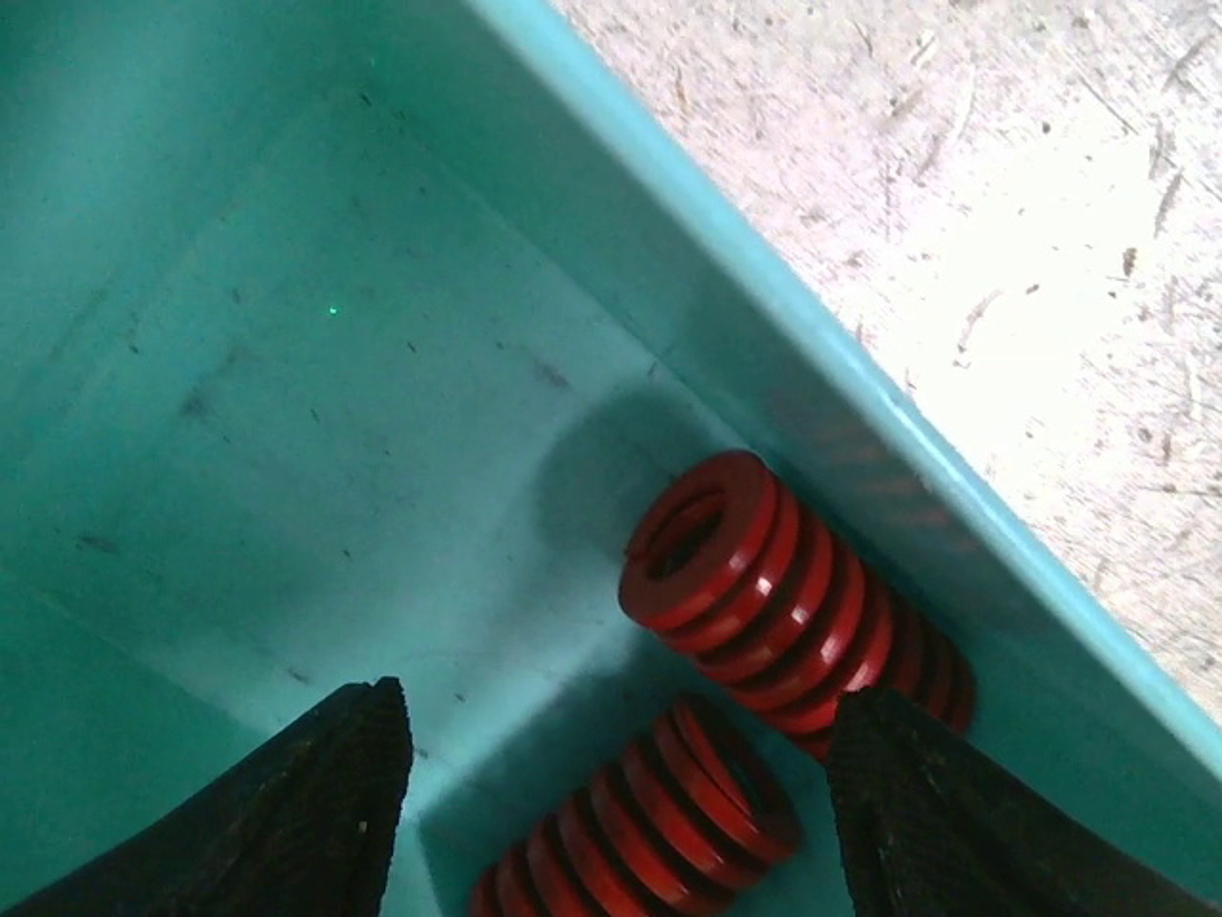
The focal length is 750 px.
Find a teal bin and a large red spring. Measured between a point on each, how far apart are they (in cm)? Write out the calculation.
Teal bin: at (379, 310), depth: about 10.7 cm
Large red spring: at (736, 574), depth: about 9.7 cm
Offset in the image plane: about 6.2 cm
Depth offset = 10.7 - 9.7 = 1.0 cm
Total distance = sqrt(offset in the image plane^2 + depth offset^2) = sqrt(6.2^2 + 1.0^2) = 6.3 cm
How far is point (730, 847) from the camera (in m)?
0.111
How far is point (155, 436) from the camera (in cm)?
10.7
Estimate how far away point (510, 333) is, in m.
0.111
